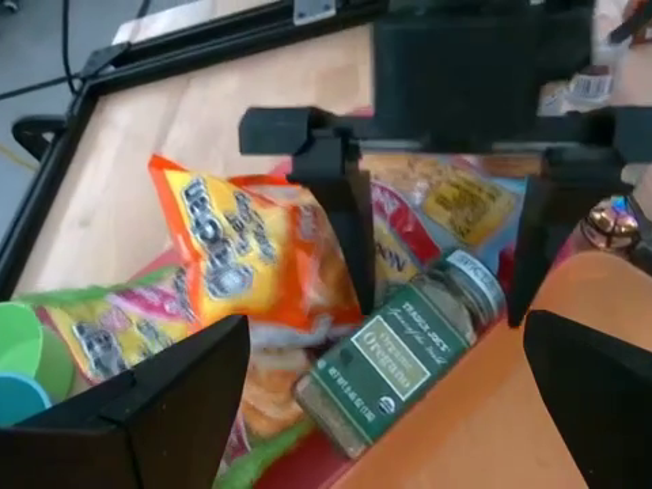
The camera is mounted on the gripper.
I'd like the distance from the camera to the point at (208, 269). In cm, please.
Answer: 21.6 centimetres.
Distance of the point at (618, 129) from the lens (cm)?
Answer: 15.7 centimetres.
Can you tell how far the point at (571, 40) is from the camera (cm)?
Answer: 12.2 centimetres.
If I drew a straight line from the point at (208, 269) to the point at (508, 78), how long would it be (cm)?
Answer: 15.5 centimetres.
Could you work out the distance between the point at (571, 40) and the point at (314, 419) (cm)?
Answer: 17.5 centimetres.
How far away does the point at (314, 419) sit from the point where this was shot (cm)?
Answer: 20.0 centimetres.
Camera-to-point at (148, 69) range (cm)?
Answer: 55.6 centimetres.
